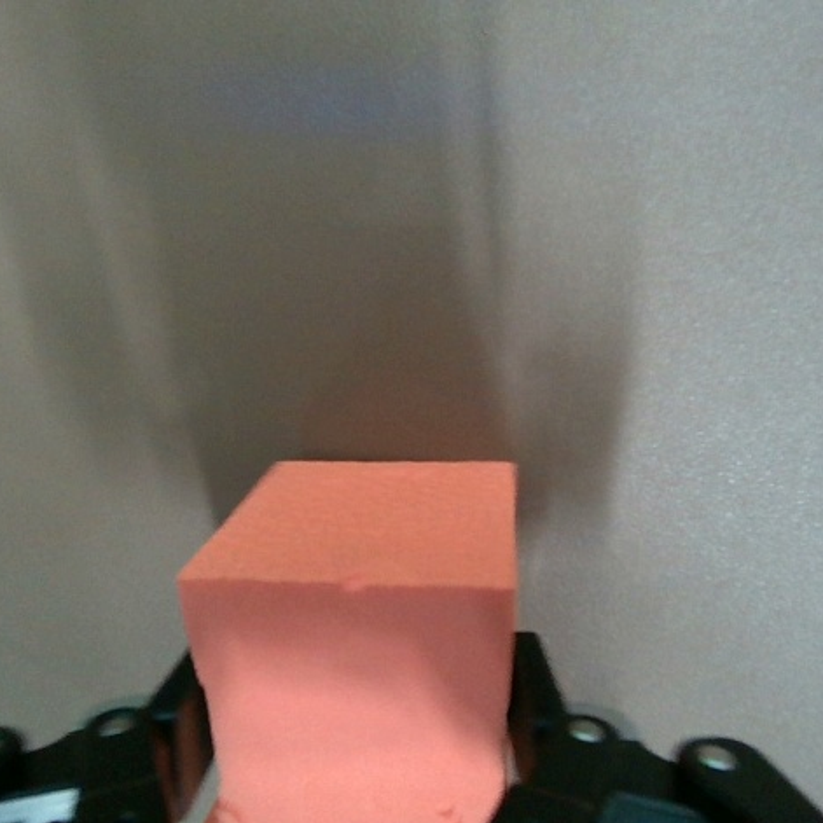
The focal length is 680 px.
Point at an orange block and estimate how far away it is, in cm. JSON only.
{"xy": [350, 598], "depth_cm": 11.1}
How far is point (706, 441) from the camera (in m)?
0.150
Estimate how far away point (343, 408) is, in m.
0.164
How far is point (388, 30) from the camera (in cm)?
13.4
